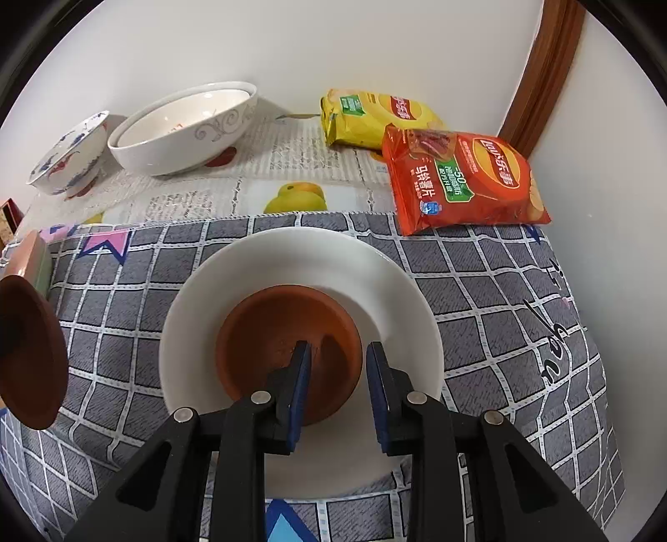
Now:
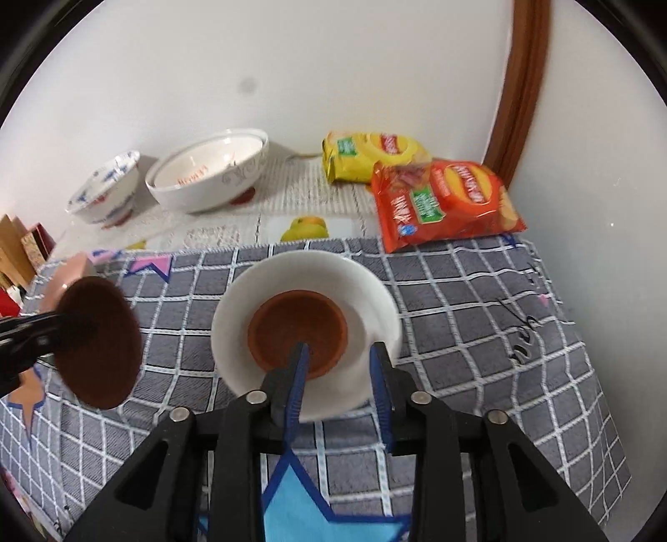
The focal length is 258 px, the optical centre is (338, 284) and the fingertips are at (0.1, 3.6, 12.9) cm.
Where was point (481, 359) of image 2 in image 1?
[513, 378]
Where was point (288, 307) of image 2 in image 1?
[271, 308]
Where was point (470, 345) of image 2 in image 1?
[500, 360]
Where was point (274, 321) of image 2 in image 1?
[252, 325]
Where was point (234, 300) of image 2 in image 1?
[200, 292]
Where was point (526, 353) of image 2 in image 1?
[556, 370]
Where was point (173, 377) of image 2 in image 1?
[128, 395]
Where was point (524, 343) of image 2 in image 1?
[554, 357]
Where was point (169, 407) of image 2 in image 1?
[124, 437]
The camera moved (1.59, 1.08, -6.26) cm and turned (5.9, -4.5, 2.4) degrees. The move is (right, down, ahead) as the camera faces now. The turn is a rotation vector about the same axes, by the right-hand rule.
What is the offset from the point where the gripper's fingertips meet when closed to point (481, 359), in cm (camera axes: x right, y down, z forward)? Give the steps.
Match in image 1: (513, 378)
Lens distortion: too large to triangulate
Depth ≈ 18.5 cm
Right of the camera ≈ 11.9 cm
Down from the camera ≈ 6.3 cm
Offset = (right, down, depth) - fingertips = (11.9, 6.3, 18.5) - (0.1, 3.6, 12.9) = (11.8, 2.7, 5.6) cm
If I closed now, would that point be between the fingertips? no
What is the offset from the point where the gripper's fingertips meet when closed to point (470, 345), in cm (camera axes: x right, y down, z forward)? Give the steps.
Match in image 1: (500, 360)
Lens distortion: too large to triangulate
Depth ≈ 19.9 cm
Right of the camera ≈ 11.5 cm
Down from the camera ≈ 5.4 cm
Offset = (right, down, depth) - fingertips = (11.5, 5.4, 19.9) - (0.1, 3.6, 12.9) = (11.4, 1.8, 7.0) cm
If I closed now, would that point be between the fingertips? no
